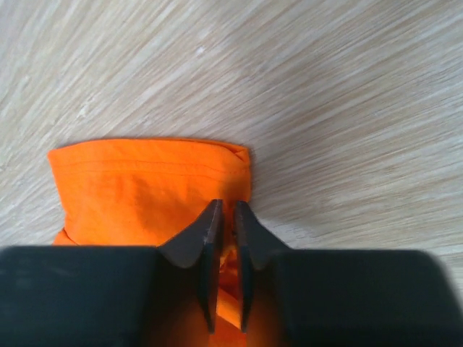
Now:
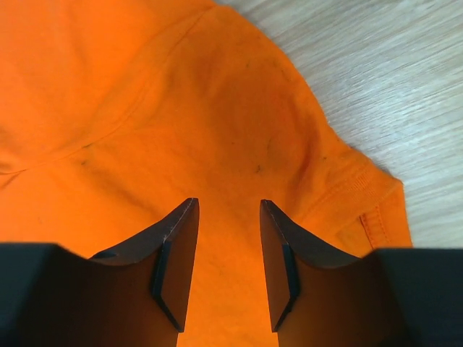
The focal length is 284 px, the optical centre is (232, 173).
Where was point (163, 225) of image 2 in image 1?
on the gripper
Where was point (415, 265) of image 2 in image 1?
on the gripper
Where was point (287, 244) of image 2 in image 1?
on the gripper
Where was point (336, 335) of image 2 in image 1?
on the gripper
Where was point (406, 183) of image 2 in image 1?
out of view
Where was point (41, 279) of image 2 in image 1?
on the gripper
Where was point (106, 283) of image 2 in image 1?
on the gripper
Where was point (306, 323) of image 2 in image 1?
on the gripper
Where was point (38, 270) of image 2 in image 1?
on the gripper
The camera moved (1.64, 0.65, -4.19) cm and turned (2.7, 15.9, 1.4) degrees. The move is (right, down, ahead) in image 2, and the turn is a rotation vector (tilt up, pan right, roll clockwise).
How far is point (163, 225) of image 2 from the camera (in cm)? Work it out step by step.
In image 1: it moves with the camera, so can't triangulate
Estimated depth ≈ 10.4 cm
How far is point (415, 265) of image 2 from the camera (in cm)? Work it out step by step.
In image 1: it moves with the camera, so can't triangulate
Estimated depth ≈ 3.3 cm
